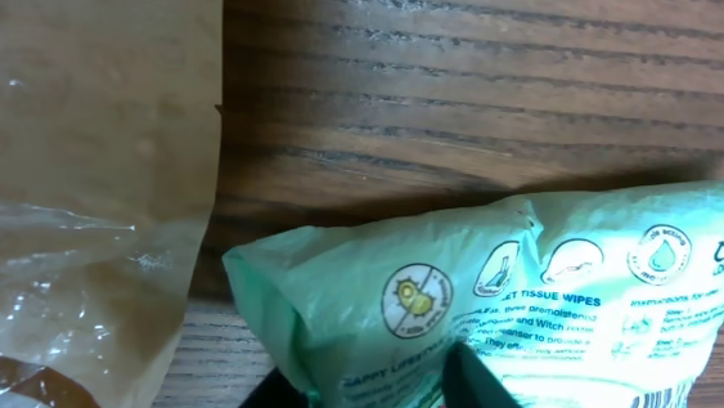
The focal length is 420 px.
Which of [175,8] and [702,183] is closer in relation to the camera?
[175,8]

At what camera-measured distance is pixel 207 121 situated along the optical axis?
0.069m

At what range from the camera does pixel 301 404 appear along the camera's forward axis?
75mm

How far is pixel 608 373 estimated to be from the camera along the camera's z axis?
0.306ft

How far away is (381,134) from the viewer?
8.6 centimetres

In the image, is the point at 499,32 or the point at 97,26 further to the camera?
the point at 499,32

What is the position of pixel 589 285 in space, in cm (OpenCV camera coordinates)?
(4.7, 1.7, 8.3)

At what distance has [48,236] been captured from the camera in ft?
0.211

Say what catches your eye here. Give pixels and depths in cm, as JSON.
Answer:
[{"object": "brown paper bag", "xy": [84, 176], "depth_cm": 6.3}]

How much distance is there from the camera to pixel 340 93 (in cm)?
8.1

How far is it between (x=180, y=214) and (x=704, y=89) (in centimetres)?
11.9

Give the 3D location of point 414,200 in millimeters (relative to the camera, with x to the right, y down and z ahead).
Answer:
(12, -1, 93)

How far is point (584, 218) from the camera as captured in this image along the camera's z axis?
0.081 m

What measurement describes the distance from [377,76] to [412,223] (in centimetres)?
2.9

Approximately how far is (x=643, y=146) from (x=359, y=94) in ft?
0.236

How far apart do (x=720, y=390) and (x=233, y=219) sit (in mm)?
189

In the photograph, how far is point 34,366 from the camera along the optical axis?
74 mm
